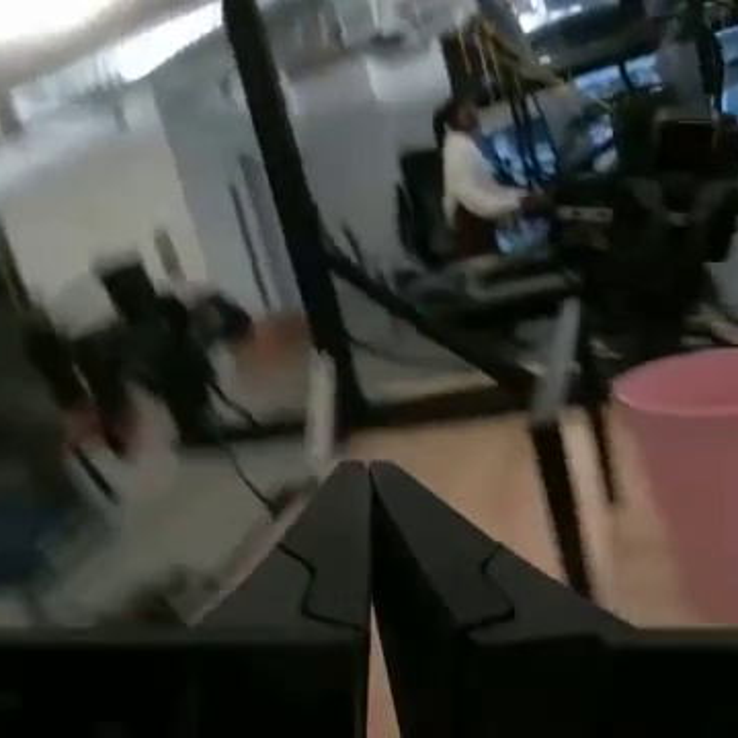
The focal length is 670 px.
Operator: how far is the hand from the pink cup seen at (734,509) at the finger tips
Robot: roughly 241 millimeters
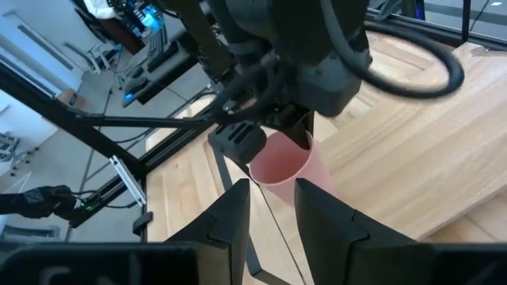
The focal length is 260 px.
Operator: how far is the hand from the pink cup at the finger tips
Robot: roughly 222 millimeters
